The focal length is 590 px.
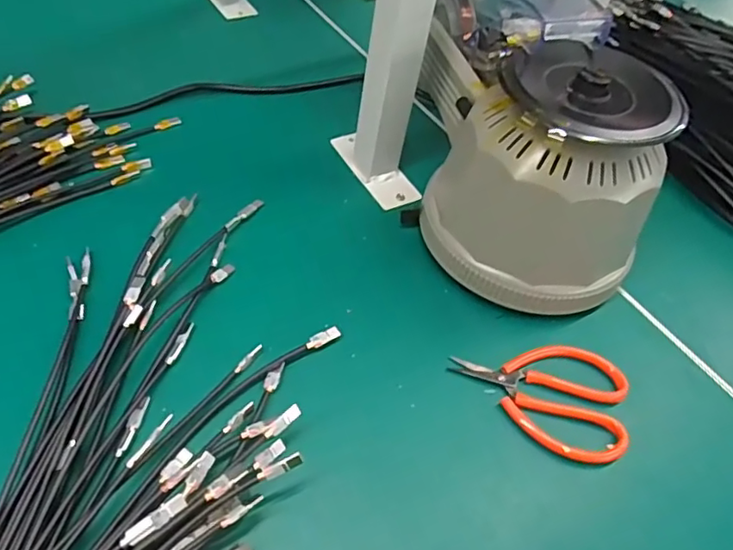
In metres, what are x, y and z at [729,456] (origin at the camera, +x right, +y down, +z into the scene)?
(0.230, 0.115, 0.386)

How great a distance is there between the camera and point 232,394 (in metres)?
0.366

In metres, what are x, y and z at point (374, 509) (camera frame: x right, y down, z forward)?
(0.004, 0.134, 0.339)

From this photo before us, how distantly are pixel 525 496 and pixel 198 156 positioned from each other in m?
0.364

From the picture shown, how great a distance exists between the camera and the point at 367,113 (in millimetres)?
465

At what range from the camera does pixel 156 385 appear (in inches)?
14.25

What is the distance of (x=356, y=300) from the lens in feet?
1.400

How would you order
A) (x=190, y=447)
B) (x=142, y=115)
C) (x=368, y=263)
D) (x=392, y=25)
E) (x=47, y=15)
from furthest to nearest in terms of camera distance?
(x=47, y=15) → (x=142, y=115) → (x=368, y=263) → (x=392, y=25) → (x=190, y=447)

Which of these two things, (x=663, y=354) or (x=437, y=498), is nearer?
(x=437, y=498)

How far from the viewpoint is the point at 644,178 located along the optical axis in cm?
37.4

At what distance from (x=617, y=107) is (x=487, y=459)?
235 mm

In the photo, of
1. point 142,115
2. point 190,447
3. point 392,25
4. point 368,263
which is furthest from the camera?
point 142,115

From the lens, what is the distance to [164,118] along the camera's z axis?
1.724 feet

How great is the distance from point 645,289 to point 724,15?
0.627 metres

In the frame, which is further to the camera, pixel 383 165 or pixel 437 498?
pixel 383 165

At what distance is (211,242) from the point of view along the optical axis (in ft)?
1.412

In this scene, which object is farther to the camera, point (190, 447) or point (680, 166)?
point (680, 166)

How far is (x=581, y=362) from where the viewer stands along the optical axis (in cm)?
40.9

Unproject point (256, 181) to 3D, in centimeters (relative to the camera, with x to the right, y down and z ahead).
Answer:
(-9.4, -8.0, 49.4)

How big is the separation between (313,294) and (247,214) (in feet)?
0.294

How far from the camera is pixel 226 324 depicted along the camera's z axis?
399 mm

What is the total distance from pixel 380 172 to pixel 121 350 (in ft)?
0.825

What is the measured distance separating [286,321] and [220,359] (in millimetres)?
53
